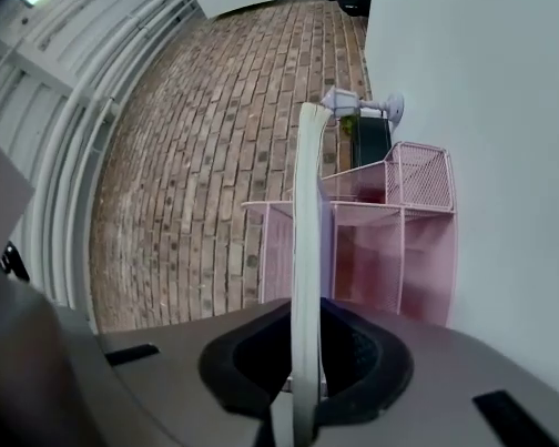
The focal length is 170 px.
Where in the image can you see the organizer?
(392, 224)

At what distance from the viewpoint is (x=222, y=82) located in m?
0.691

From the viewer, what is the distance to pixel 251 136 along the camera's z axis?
0.602m

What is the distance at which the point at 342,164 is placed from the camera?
502mm

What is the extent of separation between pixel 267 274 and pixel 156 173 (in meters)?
0.838

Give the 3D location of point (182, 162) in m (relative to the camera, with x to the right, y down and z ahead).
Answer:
(-0.435, -0.260, 0.683)

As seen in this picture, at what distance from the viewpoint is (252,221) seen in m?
0.567

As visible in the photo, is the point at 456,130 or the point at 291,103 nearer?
the point at 456,130

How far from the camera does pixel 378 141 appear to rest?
0.360 metres

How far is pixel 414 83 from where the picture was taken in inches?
8.10

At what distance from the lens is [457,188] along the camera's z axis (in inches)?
5.52

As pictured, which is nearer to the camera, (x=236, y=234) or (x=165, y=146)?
(x=236, y=234)

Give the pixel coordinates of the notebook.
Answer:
(310, 241)

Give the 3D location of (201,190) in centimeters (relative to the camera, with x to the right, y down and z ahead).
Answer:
(-30.8, -12.6, 63.7)

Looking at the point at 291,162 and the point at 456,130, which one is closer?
the point at 456,130

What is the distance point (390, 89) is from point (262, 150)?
46.4cm

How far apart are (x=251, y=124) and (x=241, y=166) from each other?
0.184 m

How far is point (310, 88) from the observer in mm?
561

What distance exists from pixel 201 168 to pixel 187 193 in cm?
11.5
